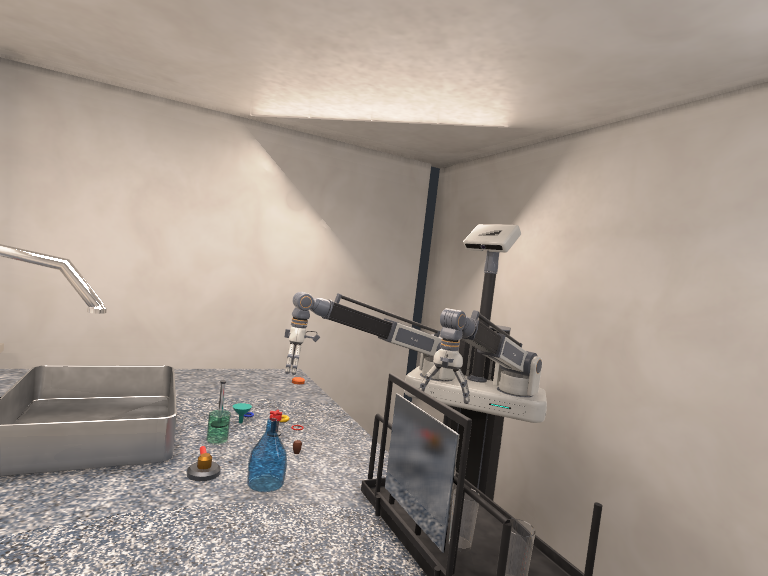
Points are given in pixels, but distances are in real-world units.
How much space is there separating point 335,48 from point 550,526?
257.2cm

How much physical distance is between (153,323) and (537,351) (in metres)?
2.339

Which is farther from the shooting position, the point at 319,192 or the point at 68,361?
the point at 319,192

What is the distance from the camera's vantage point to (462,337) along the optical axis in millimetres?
1486

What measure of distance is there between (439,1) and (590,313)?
1.609m

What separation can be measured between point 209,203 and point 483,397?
6.839 ft

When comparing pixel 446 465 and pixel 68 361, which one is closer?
pixel 446 465

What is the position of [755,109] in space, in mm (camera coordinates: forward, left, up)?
(1681, -1420, 682)

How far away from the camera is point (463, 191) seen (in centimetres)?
331.7

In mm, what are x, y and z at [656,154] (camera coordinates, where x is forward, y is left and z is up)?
(2012, -1247, 611)

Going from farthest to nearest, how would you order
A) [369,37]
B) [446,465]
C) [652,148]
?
[652,148] > [369,37] > [446,465]

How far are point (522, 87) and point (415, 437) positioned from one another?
1.632 m

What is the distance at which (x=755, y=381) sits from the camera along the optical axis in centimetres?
161.2

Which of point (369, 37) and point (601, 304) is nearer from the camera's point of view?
point (369, 37)

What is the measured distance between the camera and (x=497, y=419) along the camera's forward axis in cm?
203.2

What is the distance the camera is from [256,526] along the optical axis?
1.070 meters

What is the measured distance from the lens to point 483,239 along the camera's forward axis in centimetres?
192.1

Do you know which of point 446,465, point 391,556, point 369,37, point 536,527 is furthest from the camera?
point 536,527

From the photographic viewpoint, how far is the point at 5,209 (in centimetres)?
237.6

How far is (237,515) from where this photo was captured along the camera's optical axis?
3.628 ft

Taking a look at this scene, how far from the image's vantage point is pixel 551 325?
247.0cm

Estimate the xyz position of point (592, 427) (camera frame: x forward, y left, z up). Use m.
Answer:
(2.189, -1.038, -0.694)

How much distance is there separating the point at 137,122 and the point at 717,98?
9.665 feet
